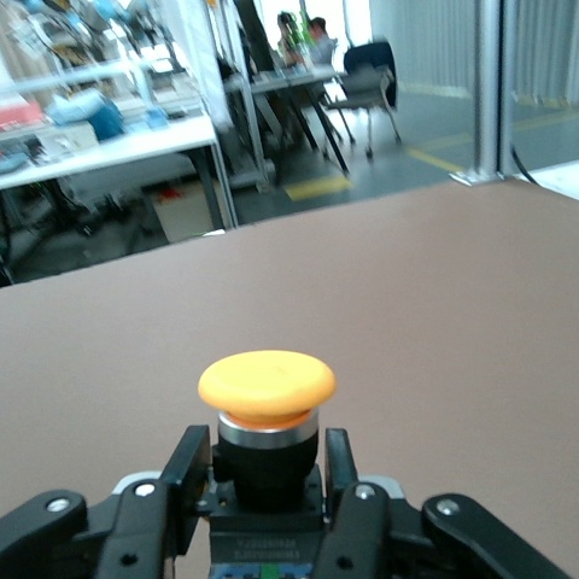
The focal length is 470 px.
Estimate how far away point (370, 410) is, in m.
0.30
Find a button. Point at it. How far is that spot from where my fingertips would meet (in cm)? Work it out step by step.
Where the fingertips would meet: pixel (266, 471), depth: about 16.4 cm
Button: pixel (268, 384), depth: about 12.3 cm
Forward = object depth - fingertip depth = 12.3 - 16.4 = -4.1 cm
Right of the fingertips: about 0.3 cm
Down from the fingertips: about -3.9 cm
Total distance = sqrt(forward^2 + right^2 + down^2) = sqrt((-4.1)^2 + 0.3^2 + (-3.9)^2) = 5.7 cm
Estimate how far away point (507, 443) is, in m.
0.26
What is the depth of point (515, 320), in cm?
35.1
